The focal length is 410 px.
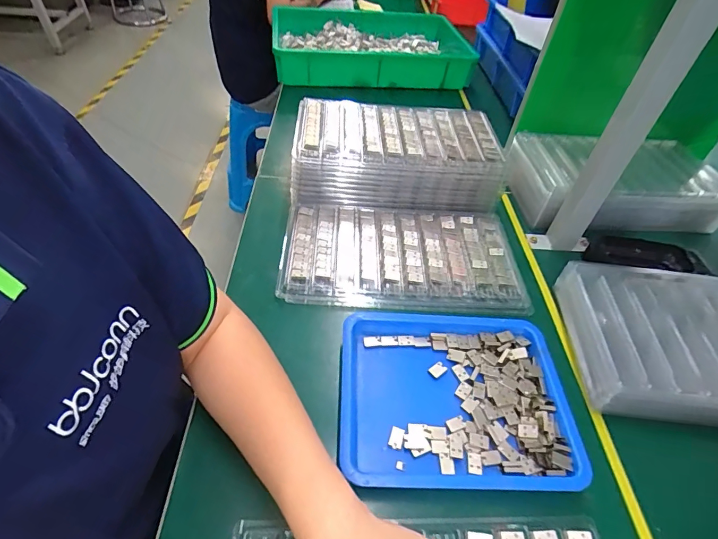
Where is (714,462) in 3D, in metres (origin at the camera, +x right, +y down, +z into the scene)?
(0.370, 0.201, 0.427)

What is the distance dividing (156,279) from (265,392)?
122 millimetres

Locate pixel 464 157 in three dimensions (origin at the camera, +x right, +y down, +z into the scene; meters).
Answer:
(0.147, -0.156, 0.571)

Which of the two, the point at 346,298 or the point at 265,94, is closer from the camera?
the point at 346,298

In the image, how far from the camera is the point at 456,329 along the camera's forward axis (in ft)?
1.485

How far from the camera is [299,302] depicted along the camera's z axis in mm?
482

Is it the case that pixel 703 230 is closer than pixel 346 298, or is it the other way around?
pixel 346 298

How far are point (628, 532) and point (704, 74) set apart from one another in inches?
24.21

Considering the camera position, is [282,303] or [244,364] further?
[282,303]

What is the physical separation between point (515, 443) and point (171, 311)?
31.9 centimetres

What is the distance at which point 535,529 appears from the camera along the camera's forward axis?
33.5 cm

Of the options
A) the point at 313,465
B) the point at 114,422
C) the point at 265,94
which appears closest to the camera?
the point at 114,422

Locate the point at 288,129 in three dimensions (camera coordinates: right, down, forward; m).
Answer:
(-0.141, -0.278, 0.815)

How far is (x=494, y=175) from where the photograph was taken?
0.563 meters

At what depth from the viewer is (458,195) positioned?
22.93 inches

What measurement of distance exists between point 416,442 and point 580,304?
0.262 meters

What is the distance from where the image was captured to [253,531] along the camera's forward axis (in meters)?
0.318

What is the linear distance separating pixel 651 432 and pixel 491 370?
0.183 metres

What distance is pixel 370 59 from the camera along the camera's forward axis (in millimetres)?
883

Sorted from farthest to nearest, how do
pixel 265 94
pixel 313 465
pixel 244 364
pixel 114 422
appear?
pixel 265 94
pixel 244 364
pixel 313 465
pixel 114 422

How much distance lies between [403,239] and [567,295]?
0.212 meters

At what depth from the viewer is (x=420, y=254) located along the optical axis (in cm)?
52.8

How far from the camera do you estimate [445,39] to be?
1028 mm
